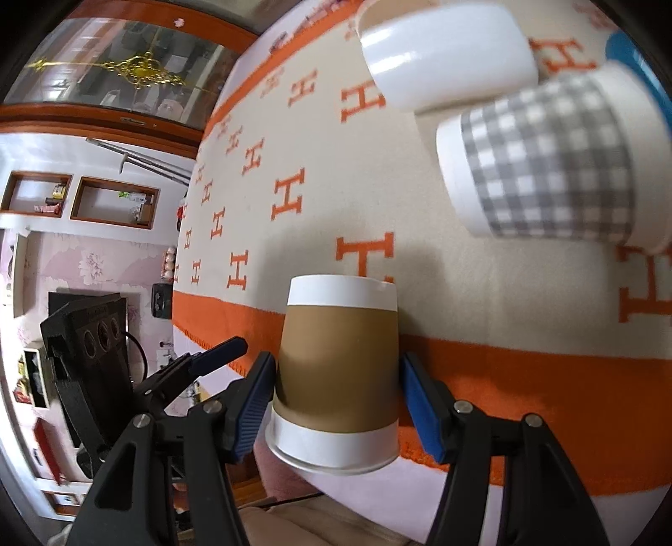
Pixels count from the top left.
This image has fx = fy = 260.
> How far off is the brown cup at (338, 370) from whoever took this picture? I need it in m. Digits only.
0.10
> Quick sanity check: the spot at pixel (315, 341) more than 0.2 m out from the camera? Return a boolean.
False
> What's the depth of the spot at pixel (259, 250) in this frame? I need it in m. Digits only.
0.25
